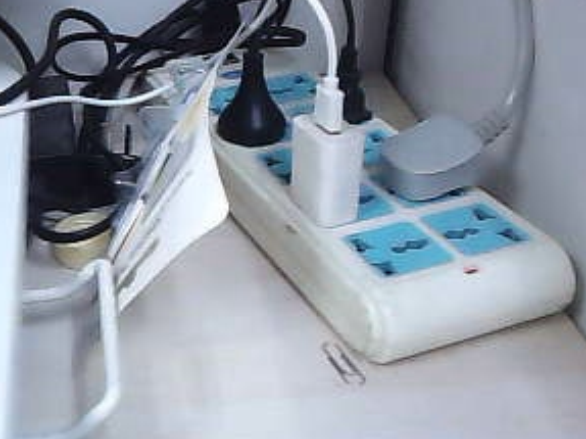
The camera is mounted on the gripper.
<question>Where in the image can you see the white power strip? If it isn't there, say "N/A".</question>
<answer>column 397, row 231</answer>
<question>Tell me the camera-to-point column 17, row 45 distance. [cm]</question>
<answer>That's 55.1 centimetres.</answer>
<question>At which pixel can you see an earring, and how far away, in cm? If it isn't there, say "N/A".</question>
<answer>N/A</answer>
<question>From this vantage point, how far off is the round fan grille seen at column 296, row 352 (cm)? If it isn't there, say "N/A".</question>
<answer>N/A</answer>
